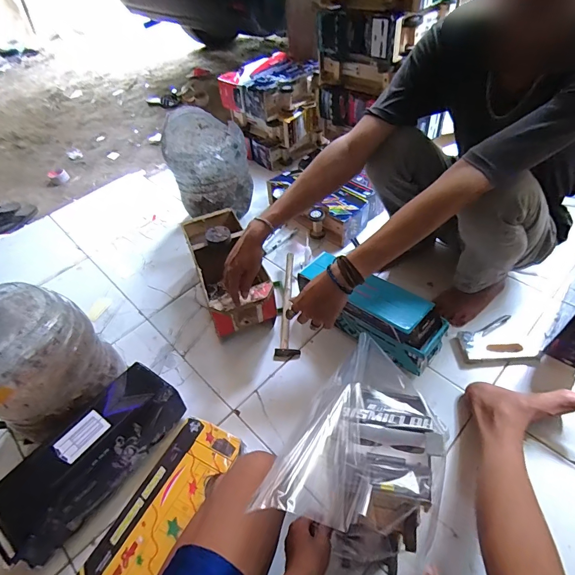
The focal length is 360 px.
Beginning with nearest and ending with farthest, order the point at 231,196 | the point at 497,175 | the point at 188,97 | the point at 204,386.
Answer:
the point at 497,175
the point at 204,386
the point at 231,196
the point at 188,97

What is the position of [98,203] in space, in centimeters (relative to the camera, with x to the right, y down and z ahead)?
(-74.2, -32.9, 142.2)

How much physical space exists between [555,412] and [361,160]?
627 mm

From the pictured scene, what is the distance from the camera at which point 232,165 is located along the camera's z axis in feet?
3.689

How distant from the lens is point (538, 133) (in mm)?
552

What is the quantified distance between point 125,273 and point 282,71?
0.952 m

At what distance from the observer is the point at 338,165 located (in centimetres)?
73.4

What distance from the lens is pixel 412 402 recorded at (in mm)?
493

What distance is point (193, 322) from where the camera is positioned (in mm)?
1017

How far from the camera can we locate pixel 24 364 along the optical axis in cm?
61.3

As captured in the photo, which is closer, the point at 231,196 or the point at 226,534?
the point at 226,534

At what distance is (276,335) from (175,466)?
395mm

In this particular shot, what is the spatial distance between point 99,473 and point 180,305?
502 mm

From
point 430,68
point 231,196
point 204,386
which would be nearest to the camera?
point 430,68

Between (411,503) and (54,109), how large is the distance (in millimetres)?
2674

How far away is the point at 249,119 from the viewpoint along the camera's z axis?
4.716 ft

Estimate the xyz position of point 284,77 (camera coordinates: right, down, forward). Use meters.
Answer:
(-0.012, -0.771, 1.331)

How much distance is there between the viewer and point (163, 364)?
0.923 m

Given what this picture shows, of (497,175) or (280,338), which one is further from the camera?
(280,338)

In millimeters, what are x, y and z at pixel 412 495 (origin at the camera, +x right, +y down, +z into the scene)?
(132, 218, 380)

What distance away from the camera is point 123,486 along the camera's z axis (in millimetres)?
740

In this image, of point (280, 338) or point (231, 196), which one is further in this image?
point (231, 196)

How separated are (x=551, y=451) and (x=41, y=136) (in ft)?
8.480
